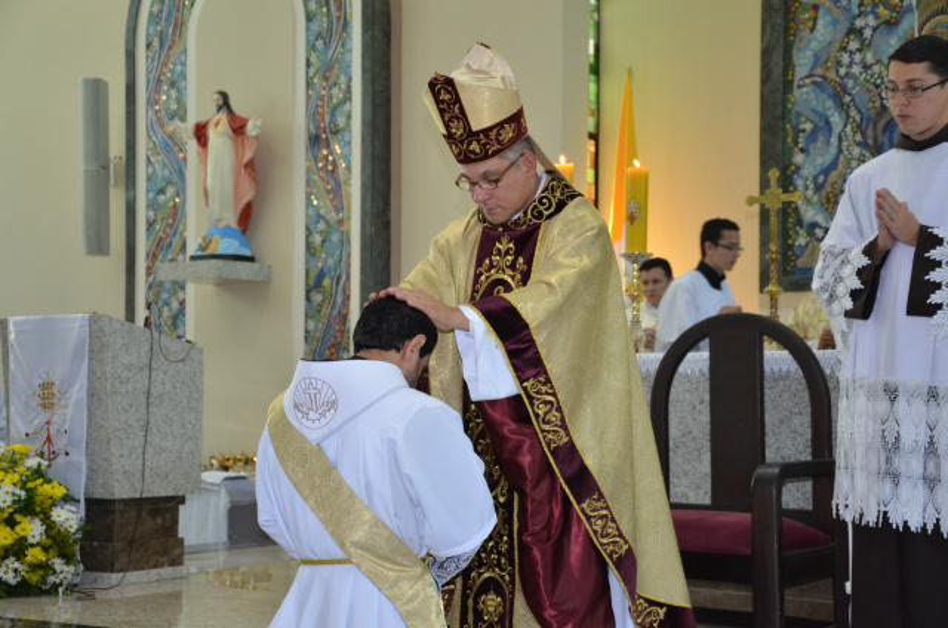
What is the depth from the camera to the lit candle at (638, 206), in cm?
498.0
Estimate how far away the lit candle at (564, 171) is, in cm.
487.3
